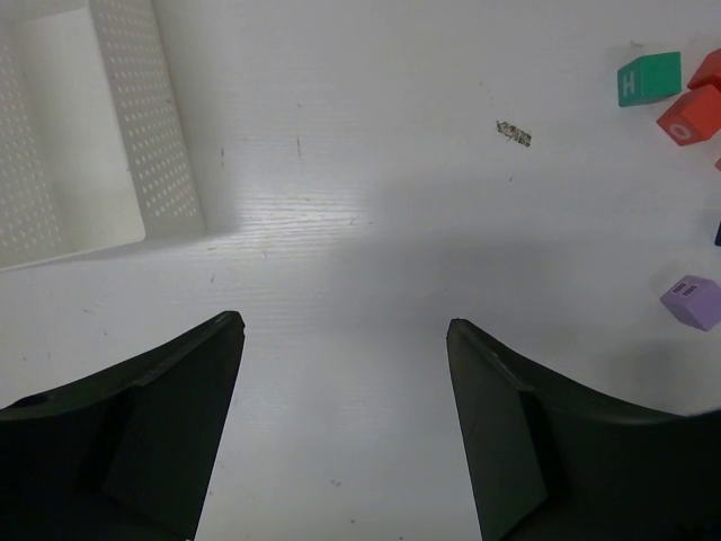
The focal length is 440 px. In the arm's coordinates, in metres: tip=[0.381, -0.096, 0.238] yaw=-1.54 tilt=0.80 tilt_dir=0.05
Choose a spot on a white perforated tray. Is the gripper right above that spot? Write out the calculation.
White perforated tray: at (96, 177)
Going straight down, the gripper lands at: (358, 273)
Offset right in the image ~ -0.220 m
Offset up in the image ~ 0.079 m
Image right, in the arm's axes = (cos(yaw), sin(yaw)) = (cos(-1.54), sin(-1.54)) = (0.031, -1.000)
Image up, in the arm's axes = (-sin(yaw), cos(yaw)) = (1.000, 0.031)
Move = offset right * image right + offset up * image up = -0.220 * (0.031, -1.000) + 0.079 * (1.000, 0.031) = (0.072, 0.222) m
Goal = tip + move = (0.381, -0.096) + (0.072, 0.222) = (0.453, 0.126) m
Distance to move = sqrt(0.072**2 + 0.222**2) = 0.233 m
Lined up (within 0.02 m)? 0.233 >= 0.02, so no
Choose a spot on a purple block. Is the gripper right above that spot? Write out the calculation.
Purple block: at (692, 299)
Going straight down, the gripper lands at: (358, 273)
Offset right in the image ~ 0.260 m
Offset up in the image ~ -0.015 m
Image right, in the arm's axes = (cos(yaw), sin(yaw)) = (cos(-1.54), sin(-1.54)) = (0.031, -1.000)
Image up, in the arm's axes = (-sin(yaw), cos(yaw)) = (1.000, 0.031)
Move = offset right * image right + offset up * image up = 0.260 * (0.031, -1.000) + (-0.015) * (1.000, 0.031) = (-0.007, -0.260) m
Goal = tip + move = (0.381, -0.096) + (-0.007, -0.260) = (0.374, -0.356) m
Distance to move = sqrt((-0.007)**2 + (-0.260)**2) = 0.260 m
Lined up (within 0.02 m)? 0.260 >= 0.02, so no
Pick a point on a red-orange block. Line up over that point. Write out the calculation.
Red-orange block: at (692, 121)
Going straight down, the gripper lands at: (358, 273)
Offset right in the image ~ 0.246 m
Offset up in the image ~ 0.117 m
Image right, in the arm's axes = (cos(yaw), sin(yaw)) = (cos(-1.54), sin(-1.54)) = (0.031, -1.000)
Image up, in the arm's axes = (-sin(yaw), cos(yaw)) = (1.000, 0.031)
Move = offset right * image right + offset up * image up = 0.246 * (0.031, -1.000) + 0.117 * (1.000, 0.031) = (0.125, -0.242) m
Goal = tip + move = (0.381, -0.096) + (0.125, -0.242) = (0.506, -0.338) m
Distance to move = sqrt(0.125**2 + (-0.242)**2) = 0.272 m
Lined up to begin with (within 0.02 m)? 0.272 >= 0.02, so no
